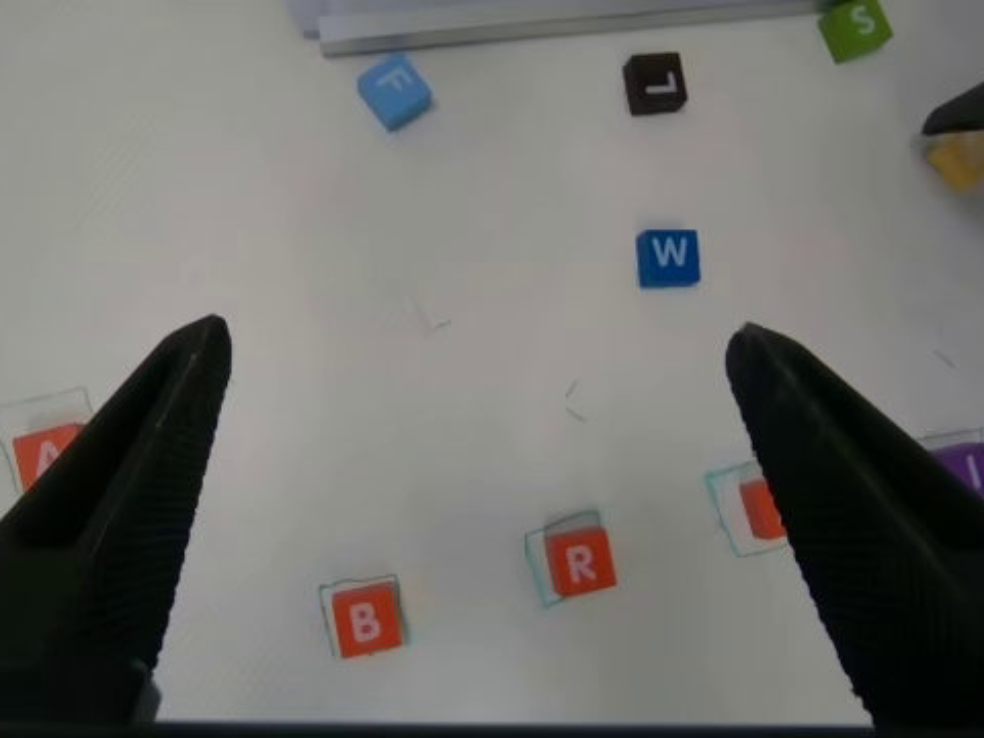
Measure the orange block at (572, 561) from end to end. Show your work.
Physical size ≈ 3.2 cm
Endpoints: (551, 566), (611, 554)
Apparent size = sqrt((611 - 551)^2 + (566 - 554)^2) = 61 px
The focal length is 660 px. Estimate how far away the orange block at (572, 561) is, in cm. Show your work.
Depth = focal length * physical size / apparent size = 660 * 3.2 / 61 = 34.6 cm
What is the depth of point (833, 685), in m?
0.354
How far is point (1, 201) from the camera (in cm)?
34.3
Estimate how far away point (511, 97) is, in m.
0.380
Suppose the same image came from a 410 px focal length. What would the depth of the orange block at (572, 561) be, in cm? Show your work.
Depth = focal length * physical size / apparent size = 410 * 3.2 / 61 = 21.5 cm
